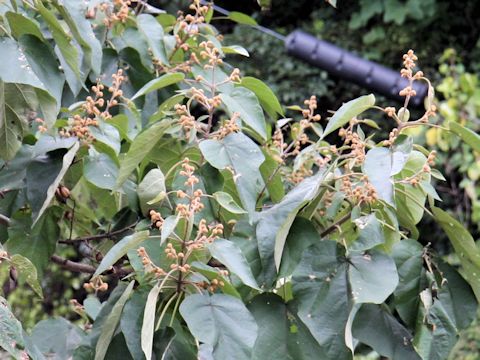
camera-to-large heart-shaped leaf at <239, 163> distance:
1.89 meters
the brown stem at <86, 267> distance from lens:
2.20 meters
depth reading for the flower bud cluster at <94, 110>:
1.97 meters
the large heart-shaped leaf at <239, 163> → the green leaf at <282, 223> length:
0.11 meters
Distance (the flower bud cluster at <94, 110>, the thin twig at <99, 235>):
0.26 meters
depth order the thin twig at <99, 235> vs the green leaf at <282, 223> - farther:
the thin twig
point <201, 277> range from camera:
1.77 meters
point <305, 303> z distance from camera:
1.82 meters
